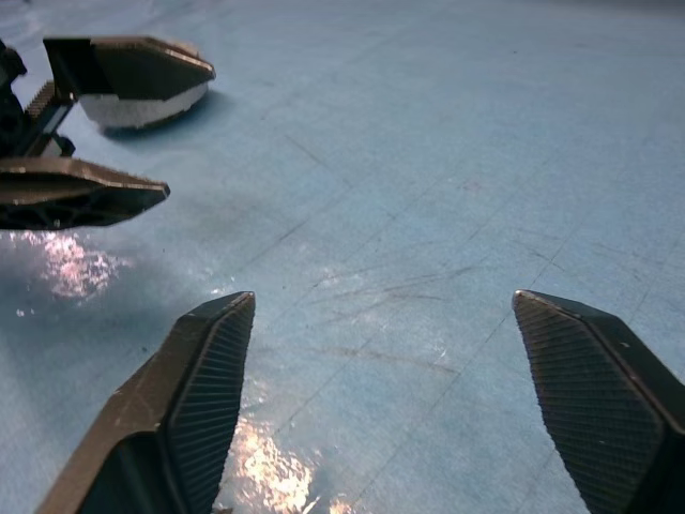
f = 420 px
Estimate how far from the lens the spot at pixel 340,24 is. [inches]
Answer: 16.7in
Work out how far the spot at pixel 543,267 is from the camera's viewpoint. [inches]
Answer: 7.6in
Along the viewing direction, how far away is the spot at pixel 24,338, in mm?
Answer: 181mm
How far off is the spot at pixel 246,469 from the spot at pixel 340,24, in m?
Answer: 0.423m
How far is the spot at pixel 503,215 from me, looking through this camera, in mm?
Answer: 216mm
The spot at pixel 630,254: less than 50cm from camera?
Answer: Yep
